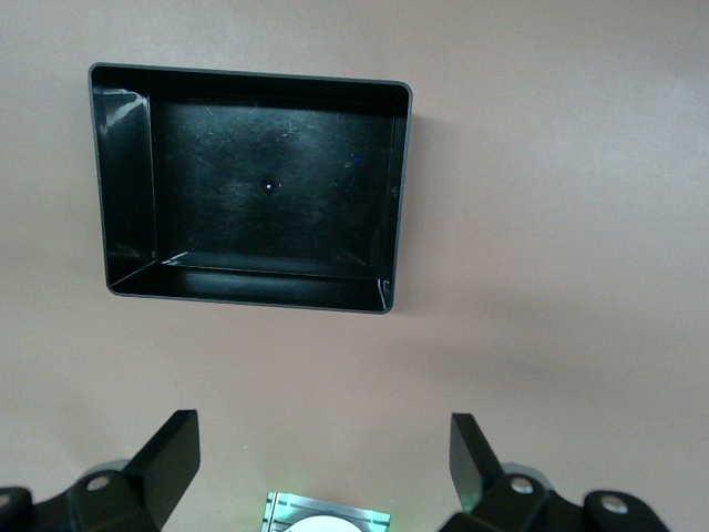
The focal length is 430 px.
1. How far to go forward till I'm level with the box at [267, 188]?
about 39 centimetres
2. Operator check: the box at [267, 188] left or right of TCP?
left
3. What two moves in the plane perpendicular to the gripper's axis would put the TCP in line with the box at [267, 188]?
left: 10 centimetres; up: 11 centimetres
